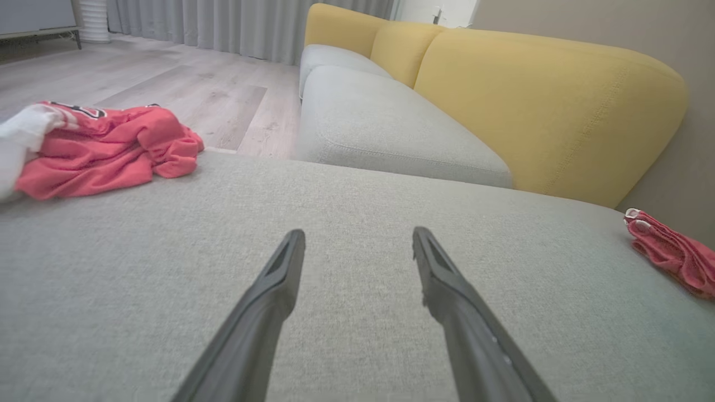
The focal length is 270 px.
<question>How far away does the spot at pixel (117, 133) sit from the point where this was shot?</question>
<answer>Maybe 29.2 centimeters.</answer>
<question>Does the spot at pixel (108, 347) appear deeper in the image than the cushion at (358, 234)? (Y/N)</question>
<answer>N</answer>
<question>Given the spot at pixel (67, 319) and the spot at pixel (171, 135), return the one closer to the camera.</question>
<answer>The closer one is the spot at pixel (67, 319).</answer>
